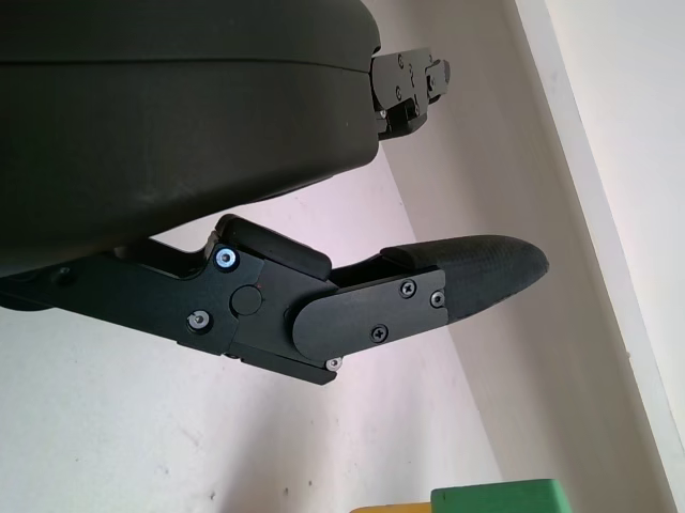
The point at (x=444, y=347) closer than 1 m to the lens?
Yes
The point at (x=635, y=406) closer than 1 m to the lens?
Yes
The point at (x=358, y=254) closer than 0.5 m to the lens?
Yes
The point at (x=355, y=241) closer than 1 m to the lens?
Yes
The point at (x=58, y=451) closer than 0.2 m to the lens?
Yes
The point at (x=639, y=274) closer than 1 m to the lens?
Yes
